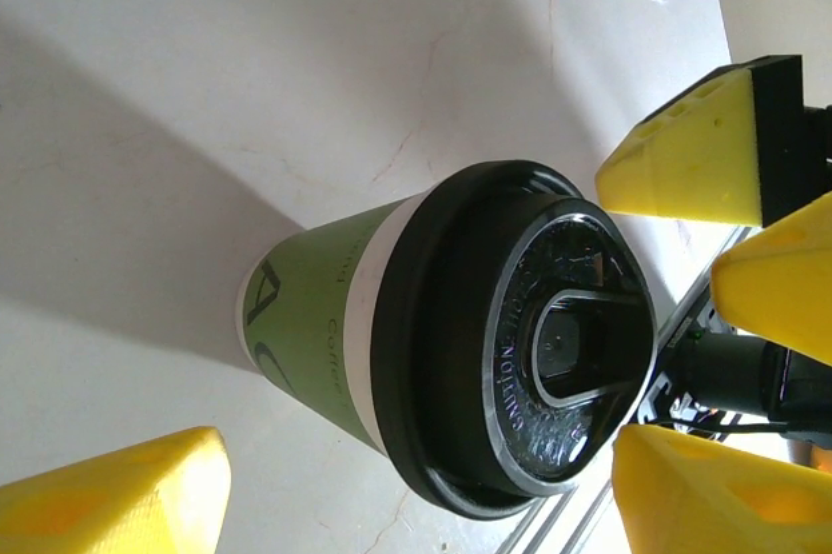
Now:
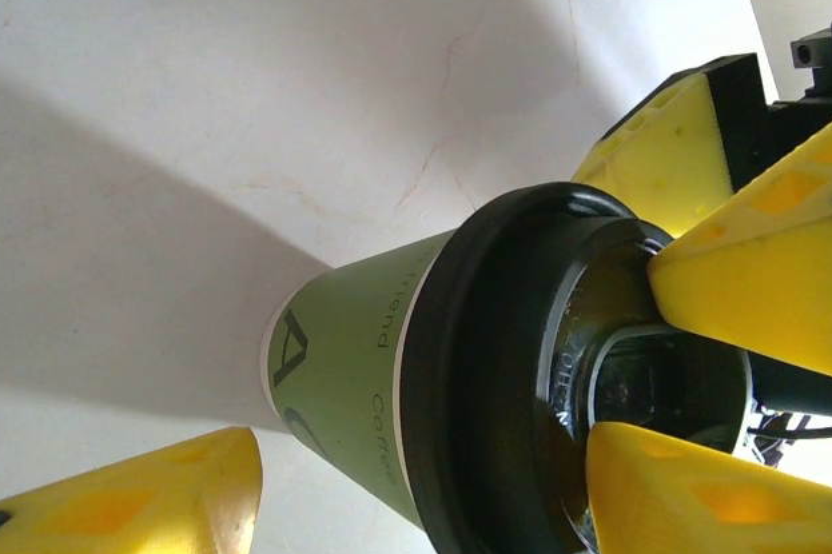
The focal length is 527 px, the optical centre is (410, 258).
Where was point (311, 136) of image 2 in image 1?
[299, 111]
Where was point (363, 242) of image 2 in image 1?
[338, 210]
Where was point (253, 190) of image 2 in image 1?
[242, 153]
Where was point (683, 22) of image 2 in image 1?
[658, 40]
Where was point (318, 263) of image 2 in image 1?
[295, 225]
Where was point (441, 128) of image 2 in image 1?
[418, 116]
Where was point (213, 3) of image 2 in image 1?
out of view
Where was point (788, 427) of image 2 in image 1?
[722, 423]
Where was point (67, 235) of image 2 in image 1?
[75, 175]
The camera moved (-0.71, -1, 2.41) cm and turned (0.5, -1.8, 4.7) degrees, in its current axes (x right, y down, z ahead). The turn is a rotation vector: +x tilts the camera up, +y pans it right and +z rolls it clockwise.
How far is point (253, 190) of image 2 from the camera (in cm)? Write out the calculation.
In image 1: (242, 153)
Lens distortion: small
With the camera's turn undone = (242, 153) rotated by (-0.5, 1.8, -4.7) degrees = (253, 172)
Parallax in y = 172 − 190 = -18 px
Pixels from centre = 172 − 258 = -86 px
Depth = (focal length × move down − pixels from centre × move ahead) ÷ parallax = (527 × (-1) − (-86) × 2.41) ÷ (-18) = (-527 − (-207.26)) ÷ (-18) = -319.74 ÷ (-18) = 17.8 cm
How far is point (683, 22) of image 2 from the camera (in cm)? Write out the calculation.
In image 1: (658, 40)
Lens distortion: small
With the camera's turn undone = (658, 40) rotated by (-0.5, 1.8, -4.7) degrees = (659, 22)
Parallax in x = 659 − 683 = -24 px
Pixels from centre = 659 − 410 = 249 px
Depth = (focal length × move right − pixels from centre × move ahead) ÷ parallax = (527 × (-0.71) − 249 × 2.41) ÷ (-24) = (-374.17 − 600.09) ÷ (-24) = -974.26 ÷ (-24) = 40.6 cm
